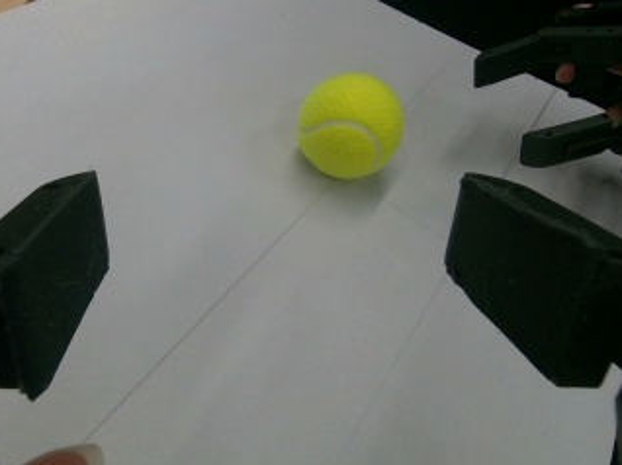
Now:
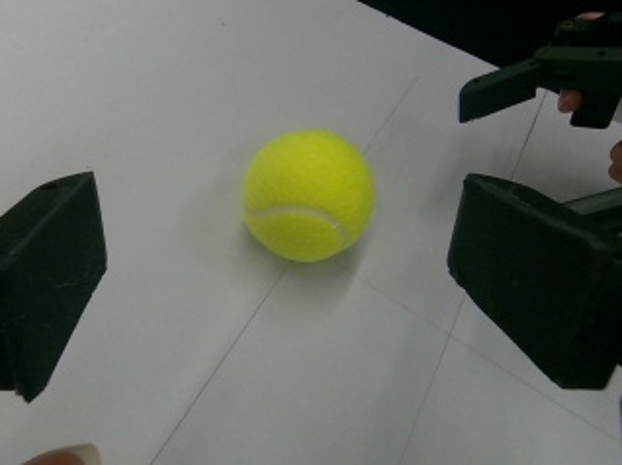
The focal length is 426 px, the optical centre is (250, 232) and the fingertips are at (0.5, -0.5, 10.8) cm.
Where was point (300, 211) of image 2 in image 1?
[345, 124]
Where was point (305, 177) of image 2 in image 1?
[351, 98]
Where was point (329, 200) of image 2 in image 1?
[370, 116]
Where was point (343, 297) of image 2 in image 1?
[371, 217]
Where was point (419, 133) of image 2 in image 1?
[442, 108]
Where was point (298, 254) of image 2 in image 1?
[340, 168]
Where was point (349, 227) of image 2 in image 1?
[383, 142]
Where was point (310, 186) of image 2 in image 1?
[355, 105]
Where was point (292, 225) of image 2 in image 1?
[338, 135]
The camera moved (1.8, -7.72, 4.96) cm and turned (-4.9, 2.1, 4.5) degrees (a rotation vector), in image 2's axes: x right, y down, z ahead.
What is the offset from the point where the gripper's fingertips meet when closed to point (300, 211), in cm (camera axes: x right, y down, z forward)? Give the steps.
Match in image 1: (345, 124)
Lens distortion: small
Without the rotation = (345, 124) rotated by (4.9, -2.1, -4.5) degrees = (321, 79)
Parallax in y = 79 - 211 = -132 px
Pixels from centre = 79 - 232 = -153 px
Depth = (focal length * move down - pixels from centre * move ahead) / parallax = (426 * (-7.72) - (-153) * 4.96) / (-132) = (-3288.72 - (-758.88)) / (-132) = -2529.84 / (-132) = 19.2 cm
Right of the camera = (x - centre x) * depth / focal length = (300 - 250) * 19.2 / 426 = 2.3 cm
Down from the camera = (y - centre y) * depth / focal length = (211 - 232) * 19.2 / 426 = -0.9 cm
From the fingertips = (right, down, depth) - fingertips = (2.3, -0.9, 19.2) - (0.5, -0.5, 10.8) = (1.8, -0.4, 8.4) cm
Between the fingers? no
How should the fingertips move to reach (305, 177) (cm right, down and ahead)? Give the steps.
Match in image 1: (351, 98)
Lens distortion: small
Without the rotation = (351, 98) rotated by (4.9, -2.1, -4.5) degrees = (325, 51)
Parallax in y = 51 - 177 = -126 px
Pixels from centre = 51 - 232 = -181 px
Depth = (focal length * move down - pixels from centre * move ahead) / parallax = (426 * (-7.72) - (-181) * 4.96) / (-126) = (-3288.72 - (-897.76)) / (-126) = -2390.96 / (-126) = 19.0 cm
Right of the camera = (x - centre x) * depth / focal length = (305 - 250) * 19.0 / 426 = 2.5 cm
Down from the camera = (y - centre y) * depth / focal length = (177 - 232) * 19.0 / 426 = -2.5 cm
From the fingertips = (right, down, depth) - fingertips = (2.5, -2.5, 19.0) - (0.5, -0.5, 10.8) = (2.0, -2.0, 8.2) cm
Between the fingers? no
